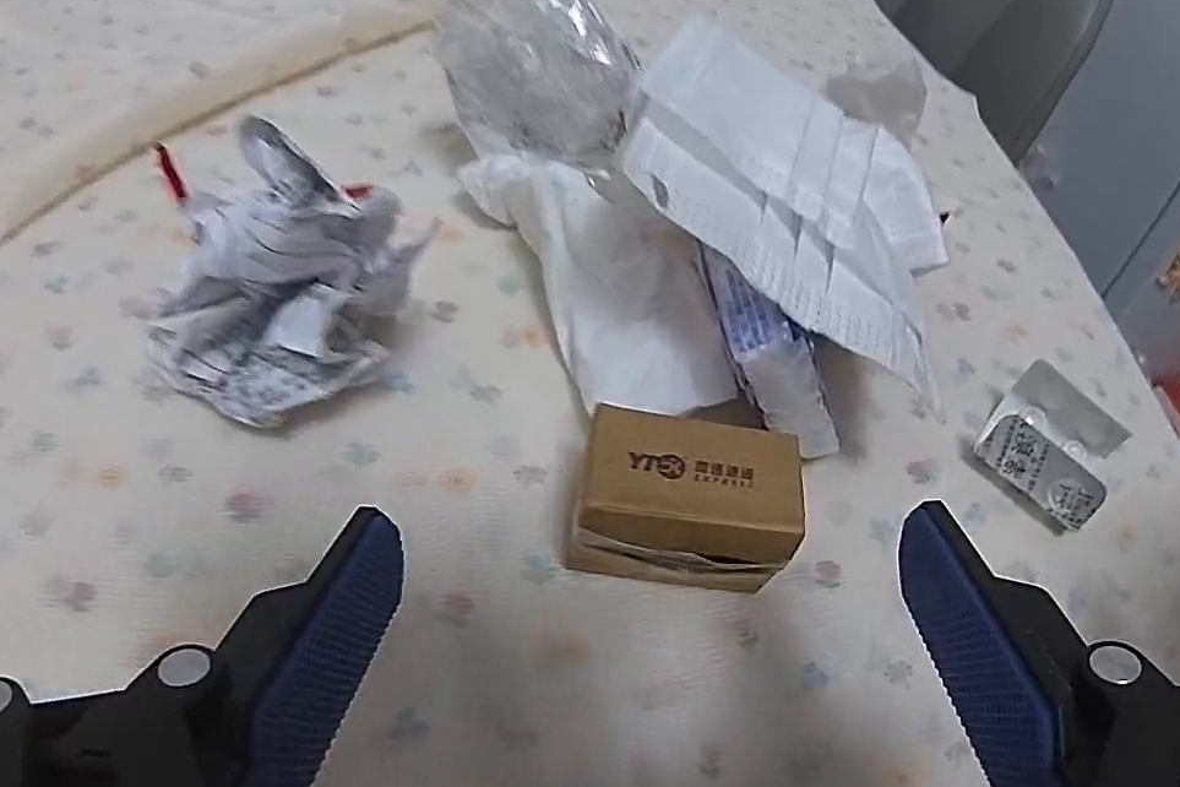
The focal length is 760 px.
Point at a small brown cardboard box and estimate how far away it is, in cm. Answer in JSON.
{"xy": [686, 494], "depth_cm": 14.9}
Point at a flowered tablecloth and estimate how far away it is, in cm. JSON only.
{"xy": [33, 511], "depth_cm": 13.3}
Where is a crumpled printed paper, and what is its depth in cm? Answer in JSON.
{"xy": [275, 278], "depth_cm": 14.2}
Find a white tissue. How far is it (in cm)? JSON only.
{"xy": [616, 292], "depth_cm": 19.6}
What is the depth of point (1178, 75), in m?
0.907
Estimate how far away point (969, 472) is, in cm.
20.9
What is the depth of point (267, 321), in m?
0.150
